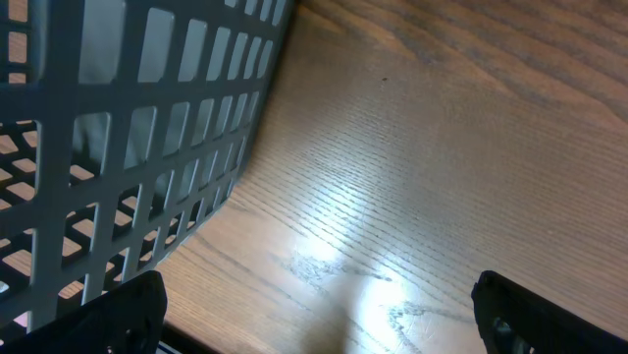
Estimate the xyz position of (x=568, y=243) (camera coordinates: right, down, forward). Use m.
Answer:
(0.196, 0.051, 0.245)

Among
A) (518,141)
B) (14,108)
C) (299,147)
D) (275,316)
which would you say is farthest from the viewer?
(275,316)

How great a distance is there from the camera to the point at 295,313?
13.26 inches

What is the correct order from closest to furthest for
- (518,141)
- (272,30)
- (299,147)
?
(272,30) → (518,141) → (299,147)

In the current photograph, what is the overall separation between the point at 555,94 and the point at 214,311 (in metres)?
0.386

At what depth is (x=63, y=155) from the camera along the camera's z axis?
0.095 metres

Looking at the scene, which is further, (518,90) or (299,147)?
(299,147)

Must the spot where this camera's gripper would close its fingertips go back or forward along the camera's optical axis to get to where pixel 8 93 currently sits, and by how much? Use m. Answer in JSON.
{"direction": "back", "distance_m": 0.021}

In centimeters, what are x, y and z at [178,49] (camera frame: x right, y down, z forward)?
(-5.4, -5.0, 12.5)

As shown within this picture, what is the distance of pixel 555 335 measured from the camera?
0.062 meters

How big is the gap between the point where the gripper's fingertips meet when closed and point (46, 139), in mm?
87

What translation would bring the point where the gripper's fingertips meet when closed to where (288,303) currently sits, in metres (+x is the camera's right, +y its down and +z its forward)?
(-0.028, 0.099, 0.241)

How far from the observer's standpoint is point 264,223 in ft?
1.049

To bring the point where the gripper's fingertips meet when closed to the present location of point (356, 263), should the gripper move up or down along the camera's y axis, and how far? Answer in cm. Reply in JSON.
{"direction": "down", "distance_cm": 4.7}

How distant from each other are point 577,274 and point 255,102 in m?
0.285

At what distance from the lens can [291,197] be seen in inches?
11.95

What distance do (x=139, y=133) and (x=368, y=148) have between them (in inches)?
8.29

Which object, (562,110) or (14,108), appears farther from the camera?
(562,110)

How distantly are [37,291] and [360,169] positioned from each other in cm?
22.1

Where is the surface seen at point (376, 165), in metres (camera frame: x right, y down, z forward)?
(0.051, -0.010, 0.273)

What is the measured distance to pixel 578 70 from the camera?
215 millimetres

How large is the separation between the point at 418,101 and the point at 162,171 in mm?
191

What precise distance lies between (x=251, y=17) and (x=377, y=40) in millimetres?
111

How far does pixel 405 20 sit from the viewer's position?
0.237 meters

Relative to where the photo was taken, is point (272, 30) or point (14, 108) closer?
point (14, 108)

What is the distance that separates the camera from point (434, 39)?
23.6 centimetres

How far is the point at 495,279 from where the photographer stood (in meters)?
0.085
